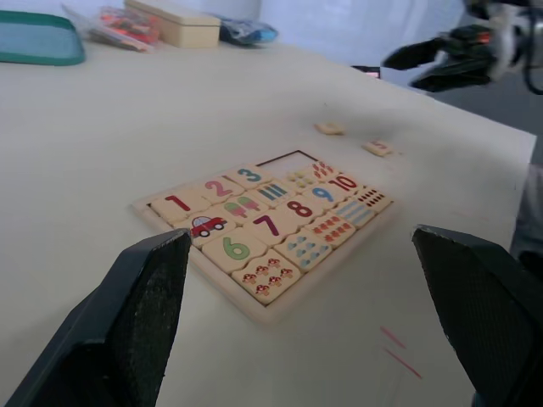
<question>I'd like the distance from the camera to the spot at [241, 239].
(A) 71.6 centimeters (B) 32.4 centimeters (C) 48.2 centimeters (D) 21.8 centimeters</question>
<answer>D</answer>
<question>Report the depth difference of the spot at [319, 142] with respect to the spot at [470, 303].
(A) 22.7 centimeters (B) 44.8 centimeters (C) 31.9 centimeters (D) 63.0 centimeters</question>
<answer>C</answer>
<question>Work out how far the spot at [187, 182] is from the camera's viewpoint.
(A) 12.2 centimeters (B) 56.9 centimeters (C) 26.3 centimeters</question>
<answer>C</answer>
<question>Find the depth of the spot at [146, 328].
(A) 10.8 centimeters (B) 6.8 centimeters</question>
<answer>B</answer>
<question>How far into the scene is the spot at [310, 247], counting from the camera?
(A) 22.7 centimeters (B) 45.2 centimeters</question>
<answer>A</answer>
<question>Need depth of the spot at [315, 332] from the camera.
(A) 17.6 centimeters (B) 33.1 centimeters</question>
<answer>A</answer>
